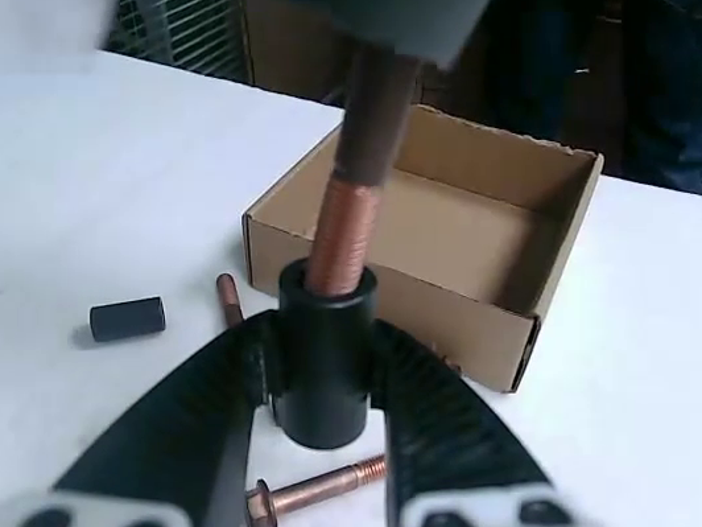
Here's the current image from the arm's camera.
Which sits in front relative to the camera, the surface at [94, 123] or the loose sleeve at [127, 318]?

The loose sleeve at [127, 318].

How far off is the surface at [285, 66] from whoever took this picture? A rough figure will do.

Approximately 1256 mm.

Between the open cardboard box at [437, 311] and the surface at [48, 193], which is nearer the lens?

The open cardboard box at [437, 311].

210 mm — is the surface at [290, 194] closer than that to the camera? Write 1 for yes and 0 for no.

0

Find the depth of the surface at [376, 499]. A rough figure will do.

Approximately 245 mm.

